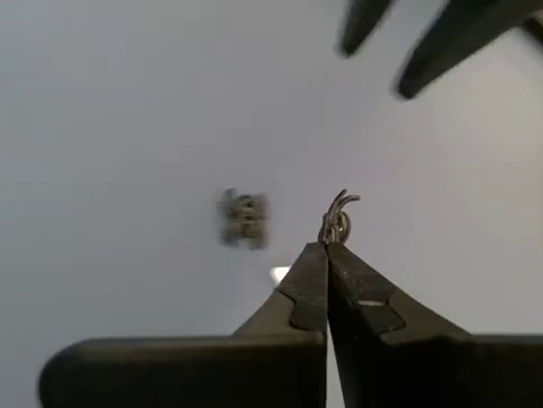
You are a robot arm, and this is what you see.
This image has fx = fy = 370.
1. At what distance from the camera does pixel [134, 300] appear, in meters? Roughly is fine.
about 0.16 meters
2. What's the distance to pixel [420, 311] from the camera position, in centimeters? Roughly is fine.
about 6 centimeters
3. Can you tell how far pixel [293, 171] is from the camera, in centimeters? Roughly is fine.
about 21 centimeters
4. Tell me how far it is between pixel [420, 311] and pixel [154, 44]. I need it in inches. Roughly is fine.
about 8 inches
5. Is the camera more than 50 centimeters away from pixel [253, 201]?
no
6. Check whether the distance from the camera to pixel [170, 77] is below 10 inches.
yes
